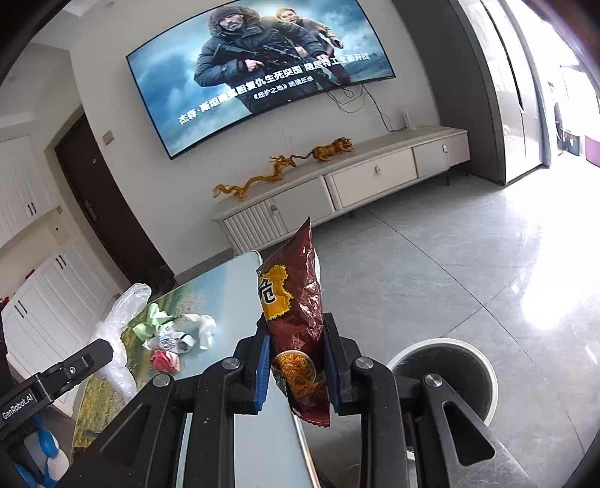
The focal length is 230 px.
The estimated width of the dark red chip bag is 2.6 cm.
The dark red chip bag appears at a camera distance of 11.5 cm.
